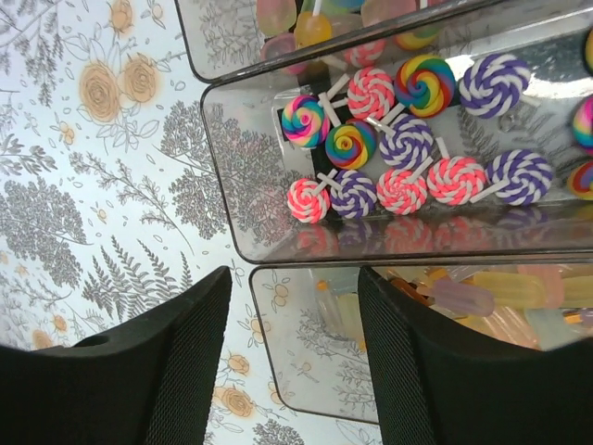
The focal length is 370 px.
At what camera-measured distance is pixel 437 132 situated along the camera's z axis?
6.78 inches

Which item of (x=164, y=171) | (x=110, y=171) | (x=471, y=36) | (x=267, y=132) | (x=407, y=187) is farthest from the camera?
(x=110, y=171)

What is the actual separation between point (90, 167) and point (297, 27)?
0.652 feet

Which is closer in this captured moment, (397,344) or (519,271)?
(397,344)

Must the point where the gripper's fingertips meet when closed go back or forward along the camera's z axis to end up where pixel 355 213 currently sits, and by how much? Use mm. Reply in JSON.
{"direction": "forward", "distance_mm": 47}

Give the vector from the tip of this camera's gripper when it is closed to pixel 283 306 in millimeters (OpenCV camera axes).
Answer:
(-7, 34, 93)

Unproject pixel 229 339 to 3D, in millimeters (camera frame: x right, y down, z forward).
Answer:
(-51, 85, 274)

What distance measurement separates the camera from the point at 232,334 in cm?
27.0

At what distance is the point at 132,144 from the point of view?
0.255 m

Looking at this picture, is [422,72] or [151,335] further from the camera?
[422,72]

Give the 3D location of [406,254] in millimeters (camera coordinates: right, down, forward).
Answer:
(41, 10, 135)

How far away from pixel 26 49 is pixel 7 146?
9.3cm

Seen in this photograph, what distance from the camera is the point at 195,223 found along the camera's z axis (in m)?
0.253

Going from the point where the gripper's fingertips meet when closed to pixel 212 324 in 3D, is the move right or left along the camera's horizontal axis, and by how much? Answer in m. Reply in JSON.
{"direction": "left", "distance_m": 0.025}

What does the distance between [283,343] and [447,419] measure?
7.81 inches

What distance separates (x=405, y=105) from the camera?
0.167 metres

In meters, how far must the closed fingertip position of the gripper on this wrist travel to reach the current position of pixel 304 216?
0.062

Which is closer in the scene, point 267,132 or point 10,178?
point 267,132

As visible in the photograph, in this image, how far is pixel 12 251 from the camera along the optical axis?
1.205ft

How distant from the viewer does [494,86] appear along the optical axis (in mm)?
152

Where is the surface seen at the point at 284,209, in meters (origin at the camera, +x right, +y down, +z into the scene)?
(-0.007, -0.011, 0.219)

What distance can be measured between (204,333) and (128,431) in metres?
0.041

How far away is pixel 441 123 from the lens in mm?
170

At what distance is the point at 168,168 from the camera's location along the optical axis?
0.813ft

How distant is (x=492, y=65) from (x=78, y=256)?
338 millimetres

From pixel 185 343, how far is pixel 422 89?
141 mm

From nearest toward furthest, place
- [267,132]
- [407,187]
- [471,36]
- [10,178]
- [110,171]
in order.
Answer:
[471,36] < [407,187] < [267,132] < [110,171] < [10,178]
